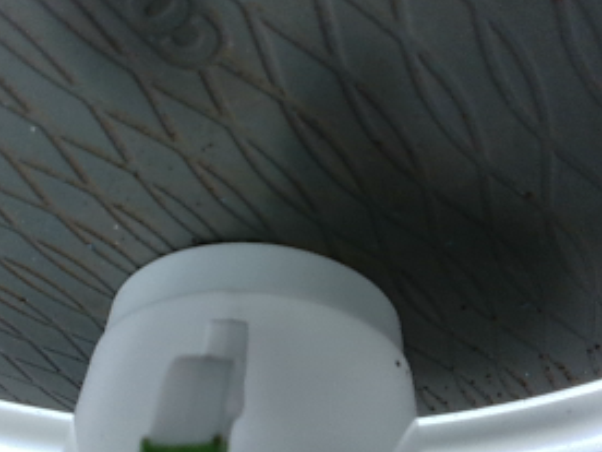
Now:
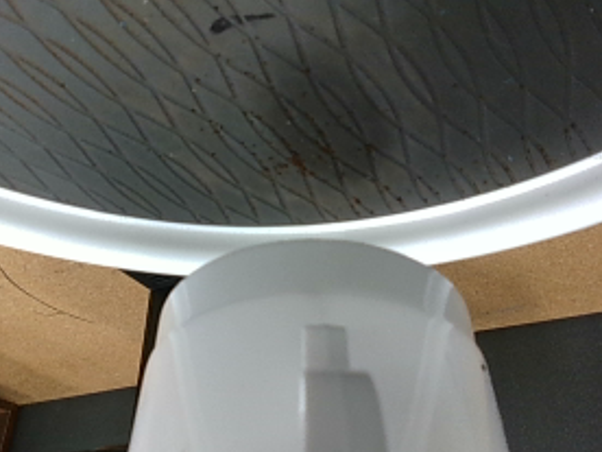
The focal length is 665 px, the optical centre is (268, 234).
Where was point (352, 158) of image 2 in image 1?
hidden
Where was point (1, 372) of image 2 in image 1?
out of view
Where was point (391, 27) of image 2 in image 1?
[392, 254]
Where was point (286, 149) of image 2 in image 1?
hidden
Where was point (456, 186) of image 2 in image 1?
[466, 396]
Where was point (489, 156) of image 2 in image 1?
[503, 370]
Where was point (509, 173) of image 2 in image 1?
[525, 386]
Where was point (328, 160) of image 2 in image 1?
hidden
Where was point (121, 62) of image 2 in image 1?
[88, 279]
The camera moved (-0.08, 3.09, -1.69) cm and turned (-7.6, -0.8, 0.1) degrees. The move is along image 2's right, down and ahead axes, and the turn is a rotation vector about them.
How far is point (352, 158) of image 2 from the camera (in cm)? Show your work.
In image 1: hidden, so can't triangulate
Estimated depth ≈ 17.7 cm
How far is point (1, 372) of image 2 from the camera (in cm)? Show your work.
In image 1: out of view, so can't triangulate
Estimated depth ≈ 90.2 cm
